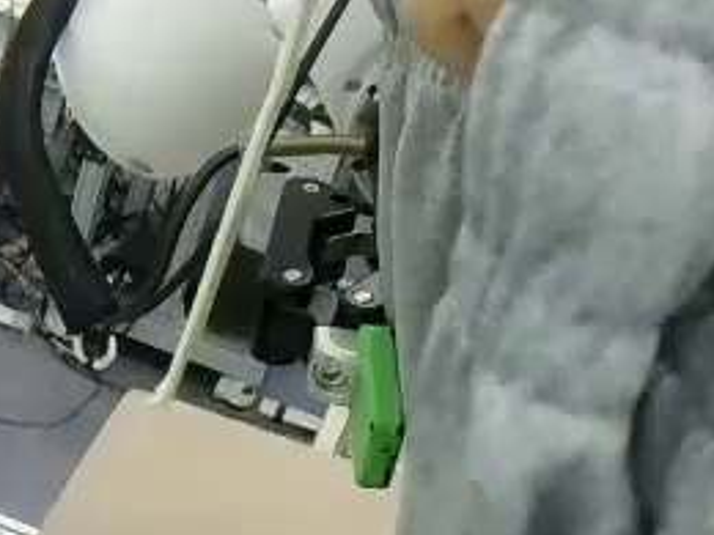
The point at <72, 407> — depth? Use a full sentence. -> Along the camera's viewing axis, the point at <72, 407> is 238.5 centimetres out.
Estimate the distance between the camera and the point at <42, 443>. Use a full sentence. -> The z-distance from the camera to the point at <42, 443> is 221.9 centimetres.
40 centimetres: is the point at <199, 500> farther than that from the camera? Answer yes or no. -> Yes
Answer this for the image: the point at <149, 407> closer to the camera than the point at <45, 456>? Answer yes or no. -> Yes
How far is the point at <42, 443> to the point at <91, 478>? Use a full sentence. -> The segment joining the point at <42, 443> and the point at <91, 478> has a length of 157.6 centimetres.
